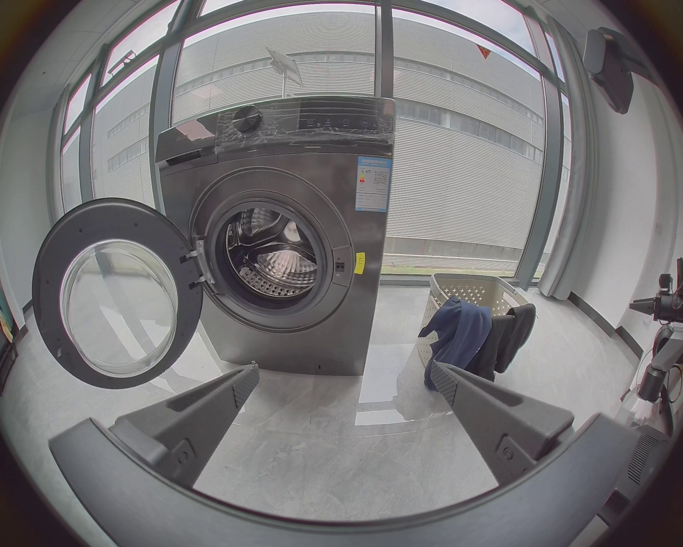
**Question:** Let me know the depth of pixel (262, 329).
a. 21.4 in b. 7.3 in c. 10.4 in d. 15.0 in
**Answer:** a. 21.4 in

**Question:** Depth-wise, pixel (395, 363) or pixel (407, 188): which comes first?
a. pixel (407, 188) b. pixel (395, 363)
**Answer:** b. pixel (395, 363)

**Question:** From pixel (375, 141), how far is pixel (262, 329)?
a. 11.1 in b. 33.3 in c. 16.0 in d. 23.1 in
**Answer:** d. 23.1 in

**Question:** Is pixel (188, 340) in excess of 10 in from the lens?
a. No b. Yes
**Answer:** b. Yes

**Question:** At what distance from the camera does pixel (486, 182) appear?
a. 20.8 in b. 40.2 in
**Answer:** b. 40.2 in

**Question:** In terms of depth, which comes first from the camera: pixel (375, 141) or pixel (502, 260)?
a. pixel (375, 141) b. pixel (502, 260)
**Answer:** a. pixel (375, 141)

